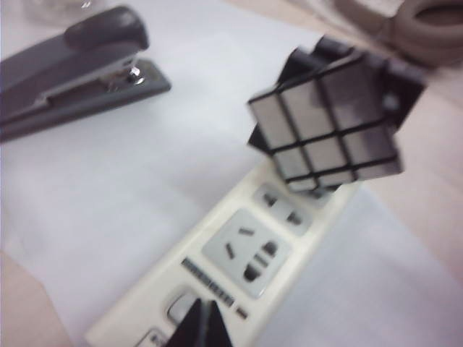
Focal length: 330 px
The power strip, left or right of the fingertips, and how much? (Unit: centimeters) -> 1.1 cm right
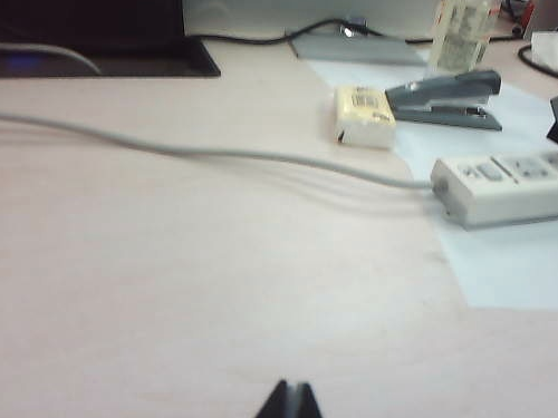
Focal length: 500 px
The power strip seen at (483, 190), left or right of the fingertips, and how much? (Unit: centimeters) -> 11.1 cm right
